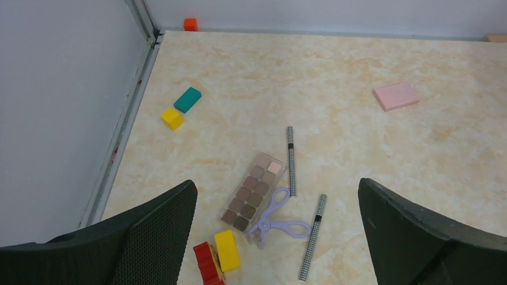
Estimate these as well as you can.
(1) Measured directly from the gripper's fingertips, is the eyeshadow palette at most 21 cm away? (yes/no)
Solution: No.
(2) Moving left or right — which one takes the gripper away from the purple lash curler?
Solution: Right.
